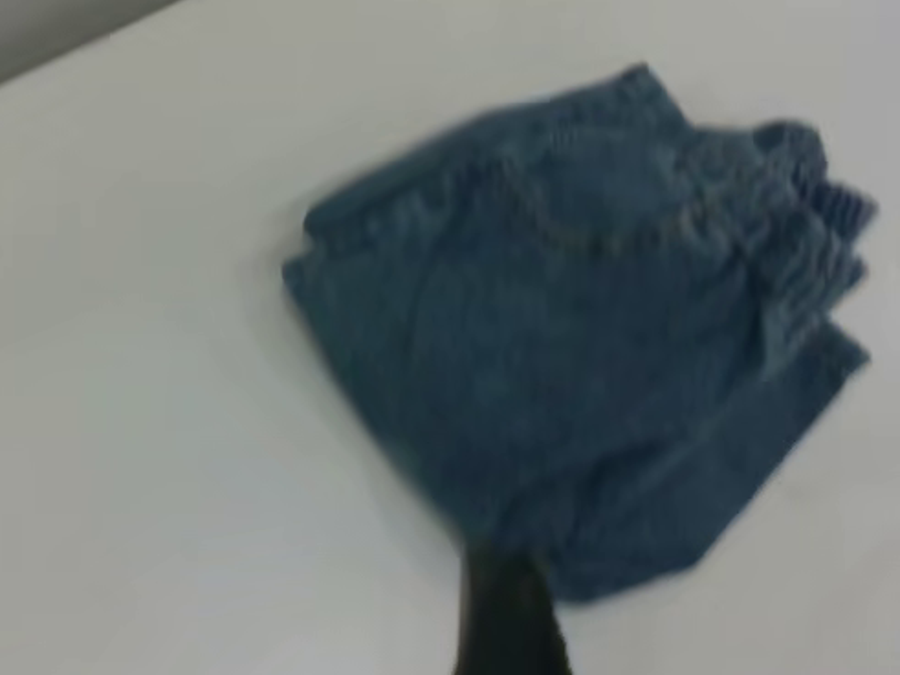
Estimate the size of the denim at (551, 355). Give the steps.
Real size ≈ 28.8 cm
Edges: (390, 454), (832, 184)
Size in pixels = √((832 − 390)² + (454 − 184)²) = 518 px
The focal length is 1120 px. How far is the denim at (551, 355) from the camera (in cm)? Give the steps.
Distance from the camera = focal length × real size ÷ size in pixels = 1120 × 28.8 ÷ 518 = 62.3 cm
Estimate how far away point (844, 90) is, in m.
0.671
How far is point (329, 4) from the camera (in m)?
0.689
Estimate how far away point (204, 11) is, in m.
0.687
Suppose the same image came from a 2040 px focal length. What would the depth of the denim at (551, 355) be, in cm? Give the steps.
Distance from the camera = focal length × real size ÷ size in pixels = 2040 × 28.8 ÷ 518 = 113.4 cm
